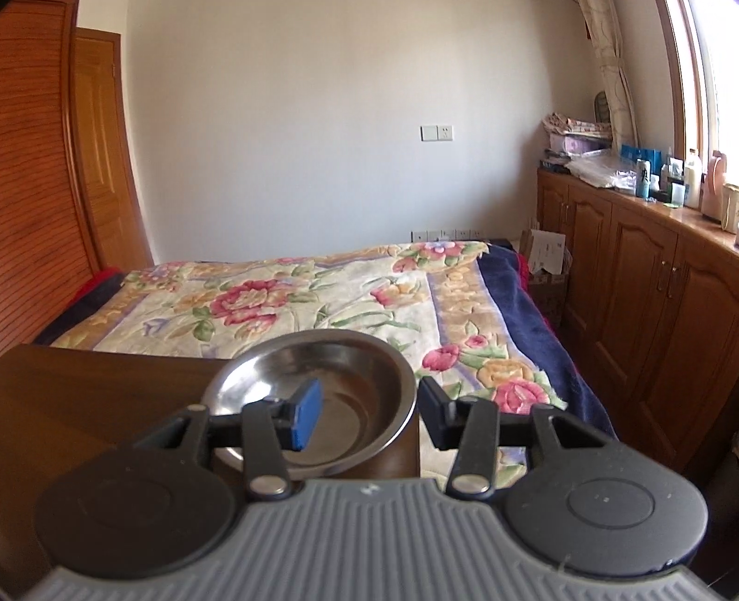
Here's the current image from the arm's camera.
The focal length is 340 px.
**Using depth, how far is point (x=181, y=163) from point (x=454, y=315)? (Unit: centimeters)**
Looks like 191.4 centimeters.

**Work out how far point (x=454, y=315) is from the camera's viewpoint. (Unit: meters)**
I'd estimate 0.834 meters.

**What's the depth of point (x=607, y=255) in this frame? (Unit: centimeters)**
Depth: 111.4 centimeters.

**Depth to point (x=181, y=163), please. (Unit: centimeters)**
180.1 centimeters, roughly.

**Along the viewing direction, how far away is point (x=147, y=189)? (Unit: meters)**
I'd estimate 1.876 meters.

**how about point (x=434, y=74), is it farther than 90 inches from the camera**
No

